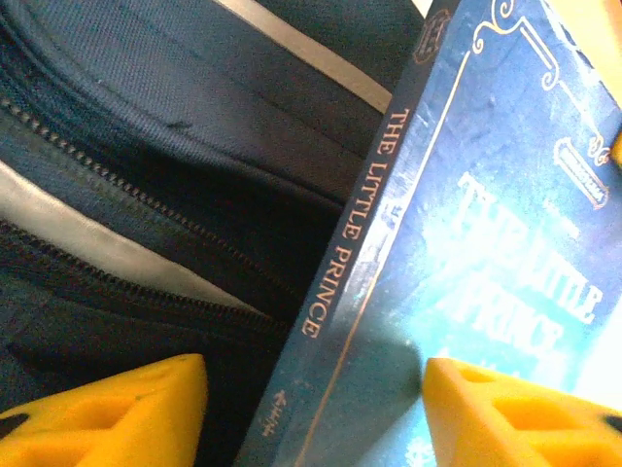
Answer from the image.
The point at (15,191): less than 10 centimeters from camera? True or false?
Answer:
True.
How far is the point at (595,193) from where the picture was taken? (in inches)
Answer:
4.9 inches.
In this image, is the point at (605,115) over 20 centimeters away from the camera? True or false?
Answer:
False.
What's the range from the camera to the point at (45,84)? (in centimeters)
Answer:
8.2 centimeters.
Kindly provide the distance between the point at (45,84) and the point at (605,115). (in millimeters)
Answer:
151 millimeters.
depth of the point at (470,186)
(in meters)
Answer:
0.091 meters.
